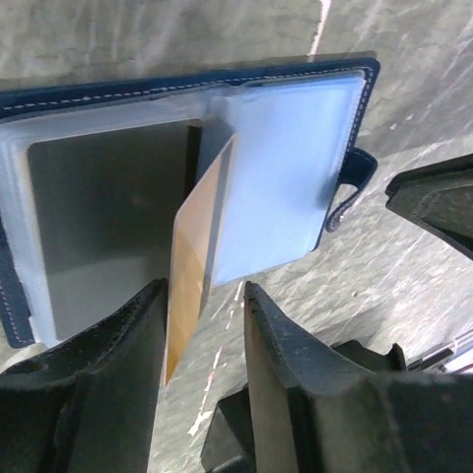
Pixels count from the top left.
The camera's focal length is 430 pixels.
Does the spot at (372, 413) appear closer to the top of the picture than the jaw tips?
No.

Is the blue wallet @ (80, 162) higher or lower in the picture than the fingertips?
The blue wallet @ (80, 162) is higher in the picture.

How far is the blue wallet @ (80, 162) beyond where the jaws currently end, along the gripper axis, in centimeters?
About 1.3 cm along the axis.

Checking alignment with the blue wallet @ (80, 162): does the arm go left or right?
That's left.

